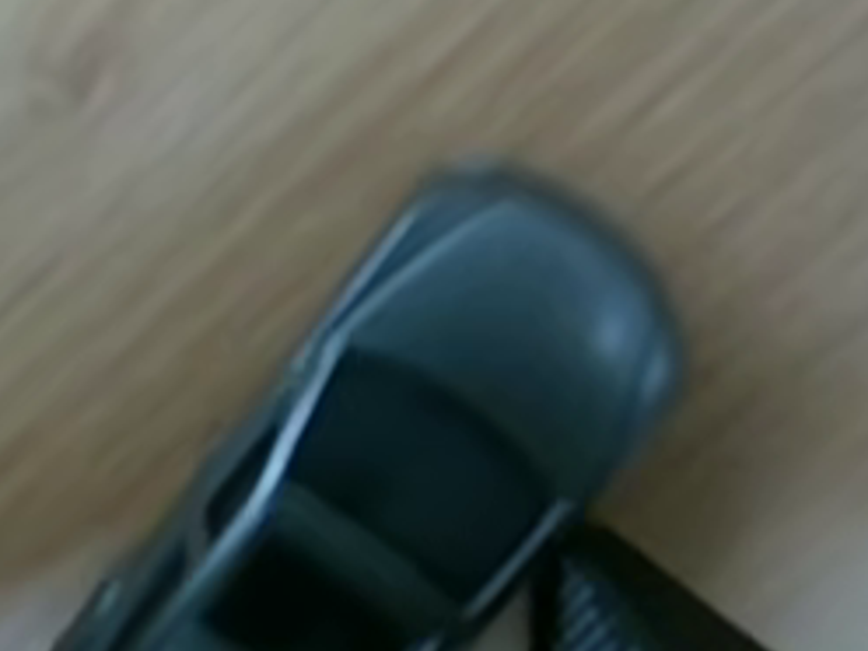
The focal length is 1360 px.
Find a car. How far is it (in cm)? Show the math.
Location: (495, 362)
Endpoints: (232, 430), (477, 628)
Size in pixels = √((477 - 232)² + (628 - 430)²) = 315 px
Actual size ≈ 2.6 cm
Distance = focal length · actual size / size in pixels = 1360 · 2.6 / 315 = 11.2 cm
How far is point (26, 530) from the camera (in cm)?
13.0
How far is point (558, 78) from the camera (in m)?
0.116
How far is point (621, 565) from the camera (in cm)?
11.0
